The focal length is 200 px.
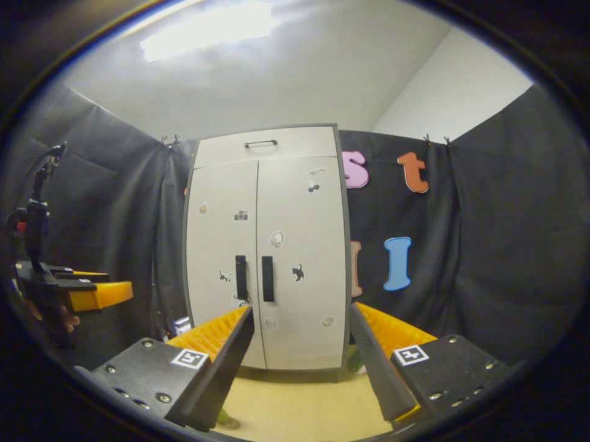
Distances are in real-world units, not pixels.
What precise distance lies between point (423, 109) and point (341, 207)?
5.312 ft

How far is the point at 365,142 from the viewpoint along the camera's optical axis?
100.5cm

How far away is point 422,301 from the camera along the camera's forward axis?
850 millimetres

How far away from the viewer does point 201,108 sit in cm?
172.3

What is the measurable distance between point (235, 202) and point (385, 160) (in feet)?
2.80

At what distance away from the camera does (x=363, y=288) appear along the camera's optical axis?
890 millimetres

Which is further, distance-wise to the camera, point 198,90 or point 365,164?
point 198,90

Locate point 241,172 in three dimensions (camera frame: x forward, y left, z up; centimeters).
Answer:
(61.5, 17.5, 18.3)

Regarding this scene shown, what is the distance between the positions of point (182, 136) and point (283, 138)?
0.92 meters

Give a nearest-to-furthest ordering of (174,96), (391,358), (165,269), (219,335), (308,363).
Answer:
(391,358) → (219,335) → (308,363) → (165,269) → (174,96)

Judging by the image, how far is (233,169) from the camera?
0.62m

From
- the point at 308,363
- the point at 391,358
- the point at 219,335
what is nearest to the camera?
the point at 391,358

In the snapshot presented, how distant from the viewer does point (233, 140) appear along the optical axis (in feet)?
2.16

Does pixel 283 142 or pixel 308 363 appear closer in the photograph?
pixel 308 363

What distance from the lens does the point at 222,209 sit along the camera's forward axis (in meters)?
0.59

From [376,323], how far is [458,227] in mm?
1205

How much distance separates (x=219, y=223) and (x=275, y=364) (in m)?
0.56

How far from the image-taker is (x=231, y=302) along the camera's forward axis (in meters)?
0.53

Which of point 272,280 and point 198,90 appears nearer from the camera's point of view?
point 272,280

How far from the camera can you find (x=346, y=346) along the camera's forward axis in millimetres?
491

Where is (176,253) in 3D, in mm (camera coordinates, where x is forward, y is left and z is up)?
(929, 654, -196)

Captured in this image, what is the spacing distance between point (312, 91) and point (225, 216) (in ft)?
6.40

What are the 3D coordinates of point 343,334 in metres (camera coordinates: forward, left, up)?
(0.498, -0.147, -0.393)
